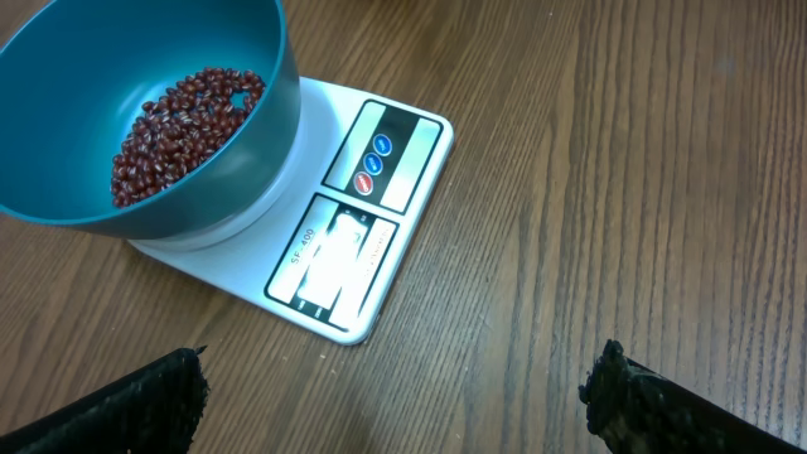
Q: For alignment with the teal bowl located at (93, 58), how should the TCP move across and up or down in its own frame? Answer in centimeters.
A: It's 19.0 centimeters to the left and 5.6 centimeters up.
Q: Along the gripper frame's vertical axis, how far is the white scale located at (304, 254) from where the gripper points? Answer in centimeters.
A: Go 4.5 centimeters down.
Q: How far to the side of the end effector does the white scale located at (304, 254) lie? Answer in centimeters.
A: Close to 5.7 centimeters to the left.
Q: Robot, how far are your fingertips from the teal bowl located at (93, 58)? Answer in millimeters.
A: It measures 280 millimeters.
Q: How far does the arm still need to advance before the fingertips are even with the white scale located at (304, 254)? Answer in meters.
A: 0.134 meters from the fingertips.
